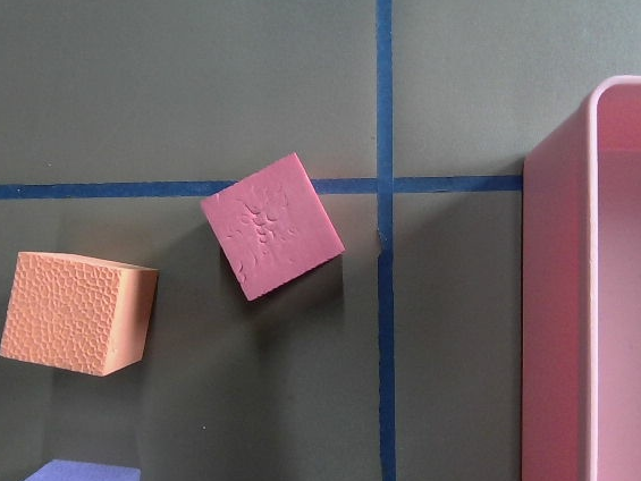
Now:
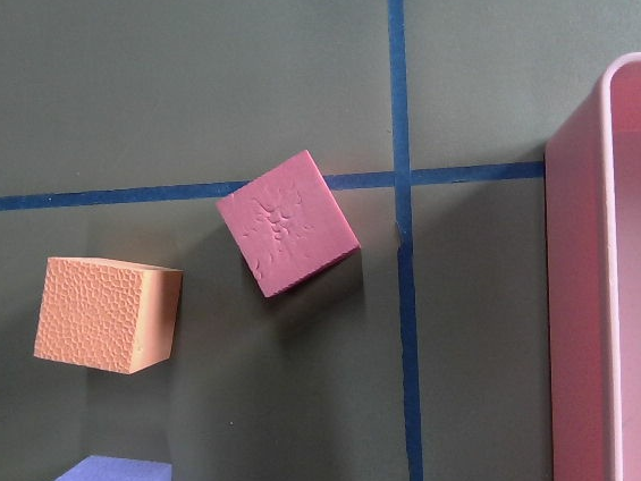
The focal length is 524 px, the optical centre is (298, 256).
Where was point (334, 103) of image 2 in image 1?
[319, 107]
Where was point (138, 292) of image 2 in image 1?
[115, 291]
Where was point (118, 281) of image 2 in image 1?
[94, 280]
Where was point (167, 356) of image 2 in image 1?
[139, 357]
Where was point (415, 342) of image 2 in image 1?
[392, 348]
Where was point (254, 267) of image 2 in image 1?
[238, 269]
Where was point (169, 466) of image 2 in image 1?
[138, 472]
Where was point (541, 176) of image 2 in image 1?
[519, 189]
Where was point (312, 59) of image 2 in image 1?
[299, 61]
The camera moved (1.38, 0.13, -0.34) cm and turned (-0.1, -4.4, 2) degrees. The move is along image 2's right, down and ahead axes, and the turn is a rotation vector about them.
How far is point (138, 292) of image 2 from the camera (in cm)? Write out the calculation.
In image 1: (115, 291)
Lens distortion: small
Without the rotation = (115, 291) rotated by (0.1, 4.4, -2) degrees = (160, 295)
Shift in x = 160 - 138 = 22 px
Pixels from centre = 160 - 298 = -138 px
Depth = (focal length * move right - pixels from centre * move ahead) / shift = (524 * 1.38 - (-138) * (-0.34)) / 22 = (723.12 - 46.92) / 22 = 676.2 / 22 = 30.7 cm
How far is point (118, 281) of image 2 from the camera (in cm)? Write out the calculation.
In image 1: (94, 280)
Lens distortion: small
Without the rotation = (94, 280) rotated by (0.1, 4.4, -2) degrees = (140, 285)
Shift in x = 140 - 118 = 22 px
Pixels from centre = 140 - 298 = -158 px
Depth = (focal length * move right - pixels from centre * move ahead) / shift = (524 * 1.38 - (-158) * (-0.34)) / 22 = (723.12 - 53.72) / 22 = 669.4 / 22 = 30.4 cm
